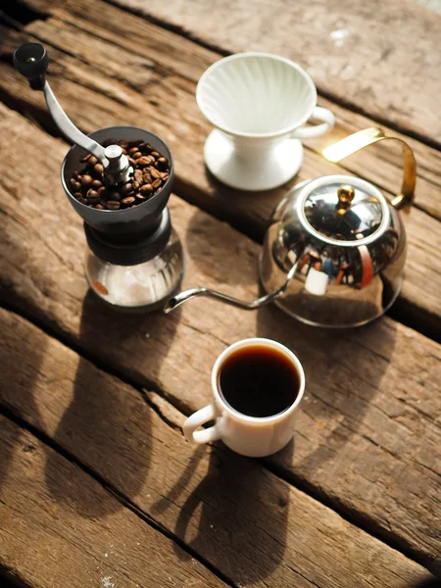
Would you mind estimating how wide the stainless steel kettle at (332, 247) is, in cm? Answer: 11.8 cm.
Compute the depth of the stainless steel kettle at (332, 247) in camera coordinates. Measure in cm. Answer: 69.3 cm.
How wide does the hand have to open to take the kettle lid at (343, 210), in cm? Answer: 7.1 cm.
